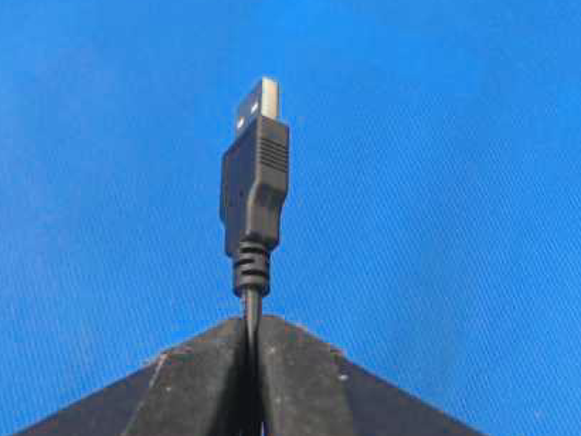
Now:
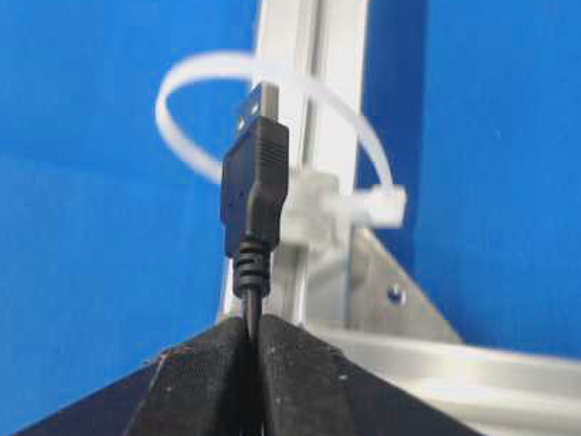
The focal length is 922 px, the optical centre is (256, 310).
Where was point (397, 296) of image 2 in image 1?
out of view
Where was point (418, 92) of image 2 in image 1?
out of view
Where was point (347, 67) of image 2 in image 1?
out of view
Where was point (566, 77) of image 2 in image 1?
out of view
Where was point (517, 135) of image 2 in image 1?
out of view
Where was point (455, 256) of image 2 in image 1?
out of view
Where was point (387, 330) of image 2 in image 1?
out of view
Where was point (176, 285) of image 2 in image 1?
out of view
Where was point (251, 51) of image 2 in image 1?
out of view
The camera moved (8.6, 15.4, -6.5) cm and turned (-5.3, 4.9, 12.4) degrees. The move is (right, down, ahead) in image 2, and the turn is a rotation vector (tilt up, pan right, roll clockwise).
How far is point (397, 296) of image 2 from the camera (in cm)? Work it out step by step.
Match in image 1: out of view, so can't triangulate
Depth by eye ≈ 22.7 cm
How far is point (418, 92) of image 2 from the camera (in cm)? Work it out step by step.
Match in image 1: out of view, so can't triangulate
Depth by eye ≈ 27.5 cm
